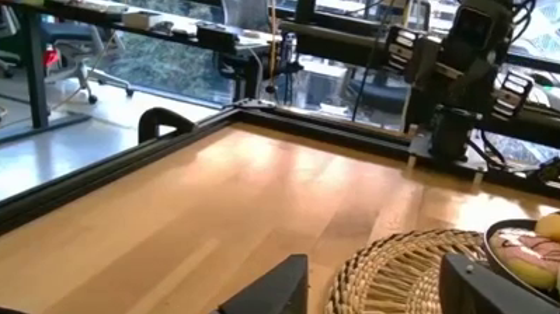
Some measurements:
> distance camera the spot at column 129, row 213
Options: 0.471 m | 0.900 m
0.471 m
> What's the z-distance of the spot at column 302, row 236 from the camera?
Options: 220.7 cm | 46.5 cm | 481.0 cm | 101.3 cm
46.5 cm
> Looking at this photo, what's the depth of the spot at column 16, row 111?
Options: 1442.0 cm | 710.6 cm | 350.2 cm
350.2 cm
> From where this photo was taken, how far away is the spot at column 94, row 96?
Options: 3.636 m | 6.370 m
3.636 m
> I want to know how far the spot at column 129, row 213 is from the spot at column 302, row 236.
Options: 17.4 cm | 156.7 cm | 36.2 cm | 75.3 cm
17.4 cm
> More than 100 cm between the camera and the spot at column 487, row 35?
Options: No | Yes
No
